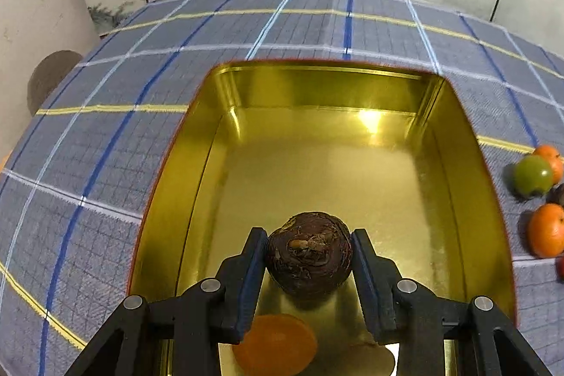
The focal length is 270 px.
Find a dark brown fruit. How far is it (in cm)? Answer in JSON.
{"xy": [309, 250], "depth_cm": 9.7}
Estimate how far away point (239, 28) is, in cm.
30.2
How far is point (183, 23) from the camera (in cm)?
32.9
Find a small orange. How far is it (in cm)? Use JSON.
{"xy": [278, 346], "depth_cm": 9.5}
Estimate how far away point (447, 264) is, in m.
0.139
